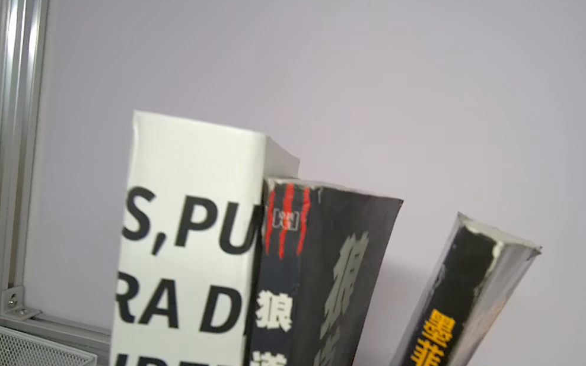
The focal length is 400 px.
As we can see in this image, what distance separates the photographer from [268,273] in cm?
12.0

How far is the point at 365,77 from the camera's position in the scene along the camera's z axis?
1.519ft

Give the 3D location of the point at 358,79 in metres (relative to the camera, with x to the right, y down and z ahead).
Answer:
(0.078, -0.108, 0.465)

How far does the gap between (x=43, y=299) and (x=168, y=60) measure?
1.100 ft

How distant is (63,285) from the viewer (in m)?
0.544

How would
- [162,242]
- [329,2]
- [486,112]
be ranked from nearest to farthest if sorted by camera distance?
[162,242] < [486,112] < [329,2]

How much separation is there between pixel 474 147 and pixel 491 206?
0.066 meters

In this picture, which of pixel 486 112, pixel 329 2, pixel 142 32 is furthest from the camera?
pixel 142 32

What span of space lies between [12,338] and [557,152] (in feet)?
2.215

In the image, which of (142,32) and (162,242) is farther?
(142,32)

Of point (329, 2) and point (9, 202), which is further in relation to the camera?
point (9, 202)

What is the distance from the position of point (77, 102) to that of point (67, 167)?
77 mm

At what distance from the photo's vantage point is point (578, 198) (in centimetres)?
41.3

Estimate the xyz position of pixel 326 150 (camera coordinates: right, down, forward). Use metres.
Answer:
(0.042, -0.033, 0.472)

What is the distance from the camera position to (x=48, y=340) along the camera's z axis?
20.05 inches

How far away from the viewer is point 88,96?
21.08 inches

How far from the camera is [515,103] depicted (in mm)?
428

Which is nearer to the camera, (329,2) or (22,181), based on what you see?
(329,2)

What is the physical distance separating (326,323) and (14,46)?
53.7 cm

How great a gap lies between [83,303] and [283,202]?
0.517m

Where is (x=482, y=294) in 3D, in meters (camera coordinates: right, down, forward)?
(0.054, 0.029, 0.105)

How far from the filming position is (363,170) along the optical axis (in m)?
0.464

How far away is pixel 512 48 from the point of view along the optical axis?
16.91 inches
